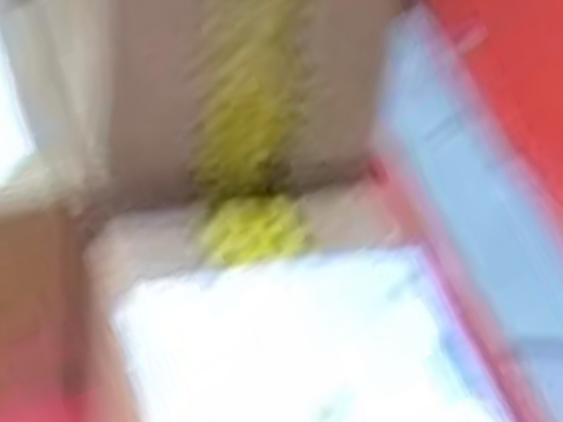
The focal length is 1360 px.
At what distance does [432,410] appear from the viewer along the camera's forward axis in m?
0.608

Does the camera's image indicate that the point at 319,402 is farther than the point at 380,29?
No

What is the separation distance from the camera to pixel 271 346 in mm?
629

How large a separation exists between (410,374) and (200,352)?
96 mm

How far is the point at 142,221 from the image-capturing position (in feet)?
2.247

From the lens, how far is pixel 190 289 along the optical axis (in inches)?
25.48

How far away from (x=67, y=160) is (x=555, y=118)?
25.0 centimetres

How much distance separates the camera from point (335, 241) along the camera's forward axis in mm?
681

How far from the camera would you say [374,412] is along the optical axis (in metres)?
0.604

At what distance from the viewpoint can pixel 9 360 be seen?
0.765 m

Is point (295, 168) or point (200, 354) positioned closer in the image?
point (200, 354)

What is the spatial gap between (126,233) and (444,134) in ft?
0.597

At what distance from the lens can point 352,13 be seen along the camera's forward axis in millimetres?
668

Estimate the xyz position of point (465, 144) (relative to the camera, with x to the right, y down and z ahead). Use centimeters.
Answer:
(9.9, -3.6, 73.7)

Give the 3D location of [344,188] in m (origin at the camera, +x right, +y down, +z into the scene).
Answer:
(0.033, -0.012, 0.730)

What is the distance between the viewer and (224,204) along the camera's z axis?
694 millimetres

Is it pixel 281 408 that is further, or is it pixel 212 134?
pixel 212 134

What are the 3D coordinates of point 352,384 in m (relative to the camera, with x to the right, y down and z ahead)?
(0.031, 0.077, 0.613)

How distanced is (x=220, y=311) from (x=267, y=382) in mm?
46

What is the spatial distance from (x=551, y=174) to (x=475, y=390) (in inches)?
4.76

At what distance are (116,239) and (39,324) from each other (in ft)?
0.368
